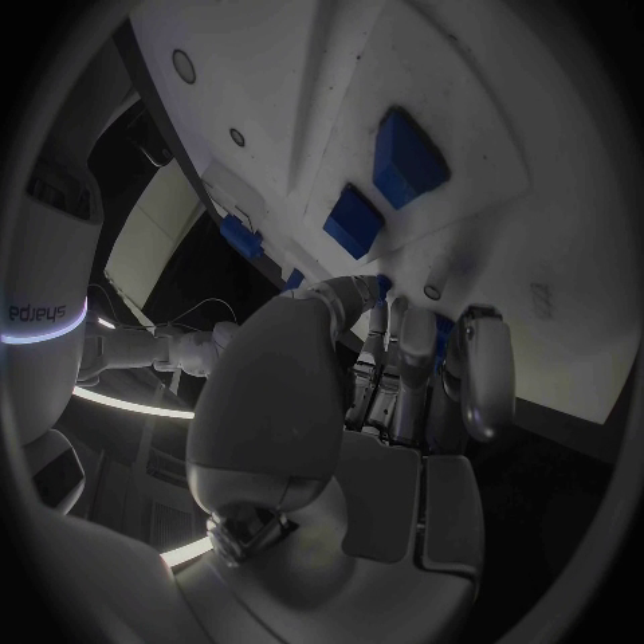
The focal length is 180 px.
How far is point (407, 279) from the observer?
10.4cm

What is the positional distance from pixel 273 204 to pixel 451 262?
5.54 inches

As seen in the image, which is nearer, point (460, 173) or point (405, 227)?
point (460, 173)

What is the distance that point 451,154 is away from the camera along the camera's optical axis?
0.033m

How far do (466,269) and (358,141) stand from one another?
0.062 meters

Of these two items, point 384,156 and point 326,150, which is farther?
point 326,150

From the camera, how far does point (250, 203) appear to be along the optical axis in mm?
141

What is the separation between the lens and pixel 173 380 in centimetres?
116.3

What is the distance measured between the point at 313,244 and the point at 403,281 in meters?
0.084

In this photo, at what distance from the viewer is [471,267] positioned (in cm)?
6.2

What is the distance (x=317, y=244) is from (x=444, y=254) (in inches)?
4.13

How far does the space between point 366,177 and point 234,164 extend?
0.127 meters

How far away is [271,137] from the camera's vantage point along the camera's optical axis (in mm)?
68

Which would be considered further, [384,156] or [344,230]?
[344,230]

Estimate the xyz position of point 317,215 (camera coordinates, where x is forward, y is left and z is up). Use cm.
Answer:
(10.2, 0.4, 5.1)

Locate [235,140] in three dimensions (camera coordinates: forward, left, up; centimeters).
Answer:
(8.2, 5.4, 8.9)

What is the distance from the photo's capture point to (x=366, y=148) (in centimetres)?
4.9

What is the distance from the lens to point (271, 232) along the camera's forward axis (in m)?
0.204

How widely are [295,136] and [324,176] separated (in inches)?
0.77

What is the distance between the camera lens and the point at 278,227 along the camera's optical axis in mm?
178

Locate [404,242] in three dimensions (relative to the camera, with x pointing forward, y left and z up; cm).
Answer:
(7.3, -3.6, 2.8)
